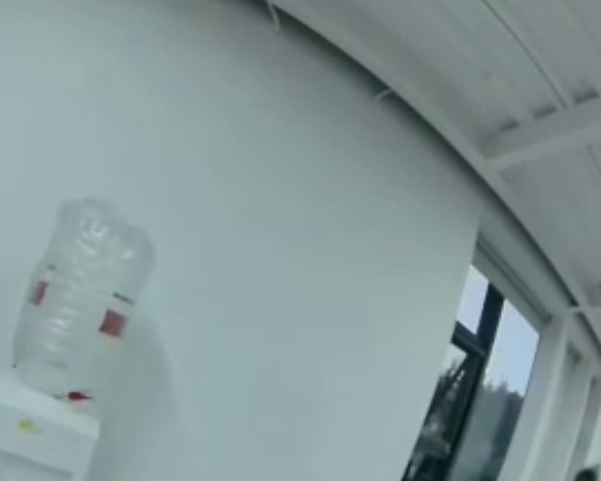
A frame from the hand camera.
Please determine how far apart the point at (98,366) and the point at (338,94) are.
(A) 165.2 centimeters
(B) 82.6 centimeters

A

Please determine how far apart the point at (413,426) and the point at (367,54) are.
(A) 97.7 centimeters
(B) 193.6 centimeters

B

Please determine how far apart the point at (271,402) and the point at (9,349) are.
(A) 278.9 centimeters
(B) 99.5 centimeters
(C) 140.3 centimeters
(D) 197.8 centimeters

B

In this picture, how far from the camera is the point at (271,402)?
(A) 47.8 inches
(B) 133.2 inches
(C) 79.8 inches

A

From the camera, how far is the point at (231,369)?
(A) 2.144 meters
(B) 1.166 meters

B

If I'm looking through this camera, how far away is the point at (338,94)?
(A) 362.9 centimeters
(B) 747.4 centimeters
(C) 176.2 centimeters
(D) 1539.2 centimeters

C

